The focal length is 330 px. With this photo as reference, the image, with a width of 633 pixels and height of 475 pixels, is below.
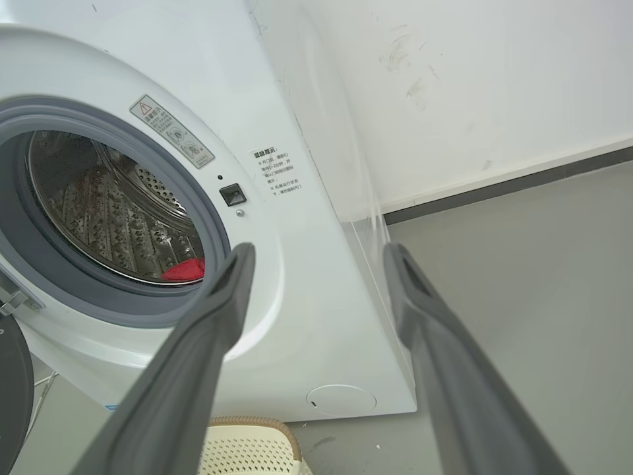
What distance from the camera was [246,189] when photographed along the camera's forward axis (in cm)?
34.5

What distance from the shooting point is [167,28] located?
0.247 meters

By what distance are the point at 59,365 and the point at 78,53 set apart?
0.552 m

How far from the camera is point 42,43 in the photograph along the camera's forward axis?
27.4 centimetres

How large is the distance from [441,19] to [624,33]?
1.328 ft

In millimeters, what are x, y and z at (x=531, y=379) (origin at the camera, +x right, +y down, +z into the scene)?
(361, 239, 544)

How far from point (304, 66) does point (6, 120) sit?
1.063 ft

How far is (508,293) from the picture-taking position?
69.0 centimetres

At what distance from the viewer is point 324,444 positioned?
59.4 cm

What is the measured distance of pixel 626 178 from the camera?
80.7 centimetres

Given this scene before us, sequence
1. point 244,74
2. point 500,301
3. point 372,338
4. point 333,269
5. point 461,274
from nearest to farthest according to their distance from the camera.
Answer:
point 244,74 → point 333,269 → point 372,338 → point 500,301 → point 461,274

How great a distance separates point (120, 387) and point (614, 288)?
947 mm

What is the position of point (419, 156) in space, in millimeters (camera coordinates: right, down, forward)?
(287, -230, 915)

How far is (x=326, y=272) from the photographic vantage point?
14.90 inches

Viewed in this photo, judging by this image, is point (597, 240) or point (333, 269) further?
point (597, 240)

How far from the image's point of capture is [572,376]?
0.525 metres

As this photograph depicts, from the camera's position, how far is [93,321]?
0.522 meters

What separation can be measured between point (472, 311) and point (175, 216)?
75.0cm

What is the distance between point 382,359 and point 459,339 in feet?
1.408

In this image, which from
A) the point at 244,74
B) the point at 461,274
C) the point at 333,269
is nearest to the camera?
the point at 244,74

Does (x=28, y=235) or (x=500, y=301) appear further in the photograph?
(x=500, y=301)

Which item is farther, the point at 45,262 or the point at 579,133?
the point at 579,133

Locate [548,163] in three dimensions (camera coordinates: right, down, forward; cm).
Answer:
(61.9, -19.8, 86.3)
